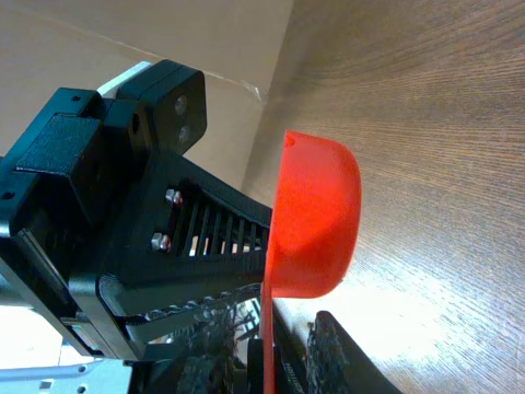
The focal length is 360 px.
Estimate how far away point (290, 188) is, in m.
0.109
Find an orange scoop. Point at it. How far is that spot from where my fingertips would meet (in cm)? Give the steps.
Where the fingertips would meet: pixel (275, 327), depth ~ 9.5 cm
Orange scoop: pixel (318, 184), depth ~ 11.2 cm
Forward = object depth - fingertip depth = 11.2 - 9.5 = 1.7 cm
Right of the fingertips ~ 1.4 cm
Down from the fingertips ~ -3.9 cm
Total distance = sqrt(forward**2 + right**2 + down**2) = sqrt(1.7**2 + 1.4**2 + (-3.9)**2) = 4.5 cm
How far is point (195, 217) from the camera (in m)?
0.139
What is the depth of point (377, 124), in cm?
35.9
